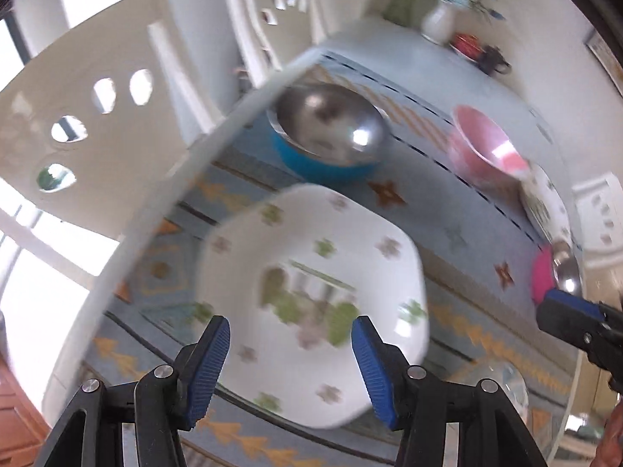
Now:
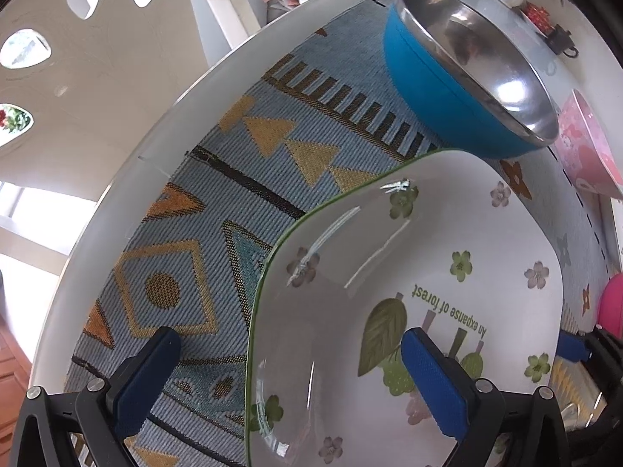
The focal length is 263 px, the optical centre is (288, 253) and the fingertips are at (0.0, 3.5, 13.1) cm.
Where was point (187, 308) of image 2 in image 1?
[174, 278]
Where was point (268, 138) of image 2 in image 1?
[212, 194]
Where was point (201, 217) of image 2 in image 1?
[181, 234]
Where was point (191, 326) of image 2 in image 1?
[176, 287]
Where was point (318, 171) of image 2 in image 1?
[238, 208]
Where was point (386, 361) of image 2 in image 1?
[277, 302]
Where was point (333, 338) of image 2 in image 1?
[243, 287]
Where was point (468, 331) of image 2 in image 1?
[335, 287]
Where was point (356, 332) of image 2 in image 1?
[254, 284]
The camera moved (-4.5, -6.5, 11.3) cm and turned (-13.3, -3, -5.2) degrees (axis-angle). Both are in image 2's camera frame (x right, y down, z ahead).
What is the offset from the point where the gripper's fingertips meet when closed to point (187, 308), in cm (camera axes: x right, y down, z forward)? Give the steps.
In image 1: (174, 278)
Lens distortion: small
Corrected for the turn = (174, 278) rotated by (13.3, 3, 5.2) degrees = (190, 207)
Disparity in y = 207 - 308 = -101 px
Pixels from centre = 207 - 253 = -46 px
Depth = (focal length × move down - pixels from centre × move ahead) / disparity = (263 × (-6.5) - (-46) × 11.3) / (-101) = (-1709.5 - (-519.8)) / (-101) = -1189.7 / (-101) = 11.8 cm
Right of the camera ≈ -4.9 cm
Down from the camera ≈ 2.6 cm
From the fingertips = (right, down, depth) - fingertips = (-4.9, 2.6, 11.8) - (0.0, 3.5, 13.1) = (-4.9, -0.9, -1.3) cm
Would closing now pinch that exact spot? maybe
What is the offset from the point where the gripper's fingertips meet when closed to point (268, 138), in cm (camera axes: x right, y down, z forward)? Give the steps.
In image 1: (212, 194)
Lens distortion: too large to triangulate
Estimated depth ≈ 12.4 cm
Right of the camera ≈ -1.0 cm
Down from the camera ≈ -5.9 cm
From the fingertips = (right, down, depth) - fingertips = (-1.0, -5.9, 12.4) - (0.0, 3.5, 13.1) = (-1.0, -9.4, -0.7) cm
Would closing now pinch that exact spot? no
